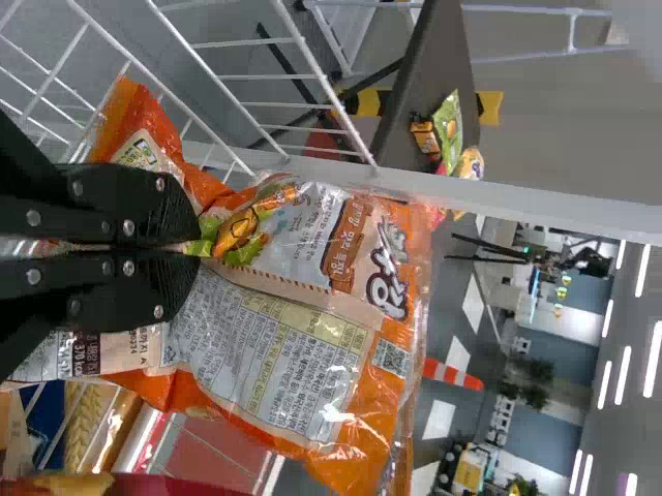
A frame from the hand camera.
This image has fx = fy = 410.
**Which one is closer up, pixel (42, 169) or pixel (107, 351)?**
pixel (42, 169)

**Given pixel (155, 353) and pixel (348, 165), return the one closer to the camera.**
pixel (155, 353)

**Camera-wise, pixel (282, 159) or pixel (86, 209), which is closer?**
pixel (86, 209)

**Report the depth value at pixel (239, 321). I need it in centimeters. Just the number.**
15.9

**In the actual world, pixel (348, 165) is how far from pixel (86, 209) (centimeters)? Just the number.**
18.3

**what is distance between pixel (42, 169) and pixel (155, 353)
I need it in centimeters. Just the number.**
8.3

**In three-dimensional space, how far apart are pixel (107, 351) and pixel (239, 321) (centimeters)? Just the number.**
4.7

